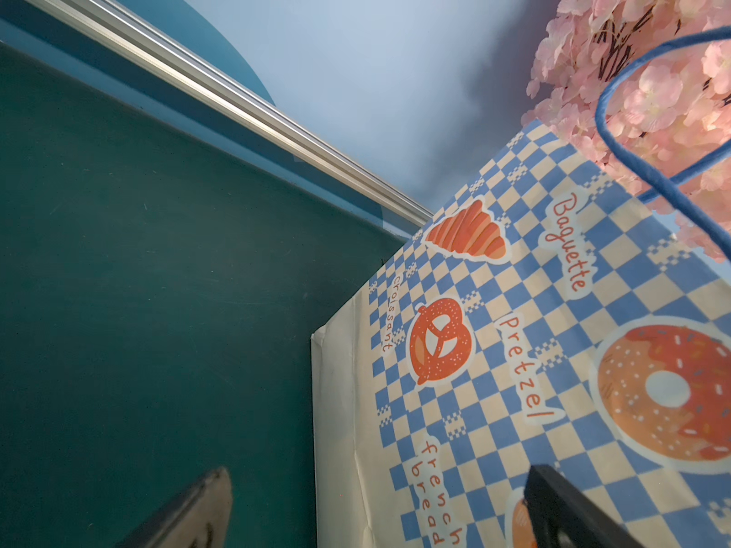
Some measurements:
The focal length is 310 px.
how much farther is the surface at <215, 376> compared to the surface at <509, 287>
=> 0.077 meters.
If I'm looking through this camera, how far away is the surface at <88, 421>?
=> 0.191 meters.
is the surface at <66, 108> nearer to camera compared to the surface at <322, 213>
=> Yes.
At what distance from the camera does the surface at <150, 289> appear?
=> 0.258 meters.
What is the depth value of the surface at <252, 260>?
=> 0.343 meters.
